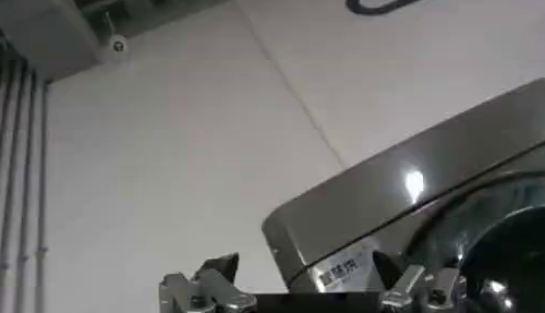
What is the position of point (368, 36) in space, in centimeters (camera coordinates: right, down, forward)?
(60.9, -75.0, 227.2)

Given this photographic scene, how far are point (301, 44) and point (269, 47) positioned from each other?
21.5 cm

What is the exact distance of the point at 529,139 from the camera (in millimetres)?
623

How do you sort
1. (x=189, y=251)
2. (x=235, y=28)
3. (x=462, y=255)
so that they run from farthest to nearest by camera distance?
(x=235, y=28) > (x=189, y=251) > (x=462, y=255)

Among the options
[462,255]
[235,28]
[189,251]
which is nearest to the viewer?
[462,255]

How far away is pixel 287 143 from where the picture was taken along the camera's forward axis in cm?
189.9

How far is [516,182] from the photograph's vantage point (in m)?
0.577

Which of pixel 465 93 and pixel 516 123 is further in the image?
pixel 465 93

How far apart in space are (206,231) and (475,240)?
1.324 m

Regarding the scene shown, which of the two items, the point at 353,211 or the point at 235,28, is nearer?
the point at 353,211

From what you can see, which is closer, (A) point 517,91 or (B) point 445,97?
(A) point 517,91

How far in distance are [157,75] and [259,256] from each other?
159.0 centimetres

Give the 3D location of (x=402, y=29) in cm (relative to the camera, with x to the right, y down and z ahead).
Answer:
(81.0, -78.2, 223.1)

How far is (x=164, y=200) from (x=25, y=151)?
1192mm

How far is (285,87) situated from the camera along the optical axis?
216.4 cm

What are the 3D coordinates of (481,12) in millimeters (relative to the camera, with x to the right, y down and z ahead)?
(1269, -873, 2155)

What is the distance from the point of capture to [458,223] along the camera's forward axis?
1.857 feet

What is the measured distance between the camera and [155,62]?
8.730 feet

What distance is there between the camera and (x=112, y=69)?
2746 millimetres

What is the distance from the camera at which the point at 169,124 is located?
2213 mm

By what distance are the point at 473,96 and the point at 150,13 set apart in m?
2.580

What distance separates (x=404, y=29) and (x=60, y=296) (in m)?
2.359

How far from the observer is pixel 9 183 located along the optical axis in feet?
7.363
